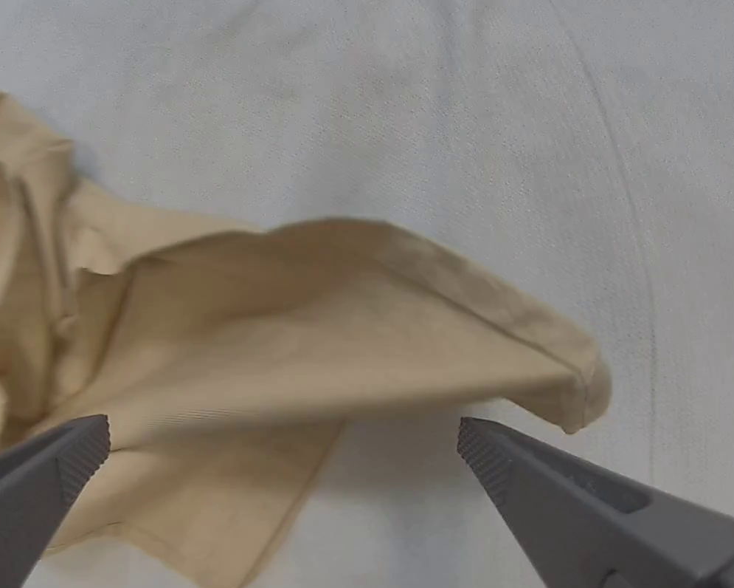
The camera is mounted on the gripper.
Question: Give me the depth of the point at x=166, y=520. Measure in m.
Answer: 0.155 metres

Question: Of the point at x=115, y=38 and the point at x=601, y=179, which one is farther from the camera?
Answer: The point at x=115, y=38

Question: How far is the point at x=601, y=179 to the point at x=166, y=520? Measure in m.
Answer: 0.252 metres

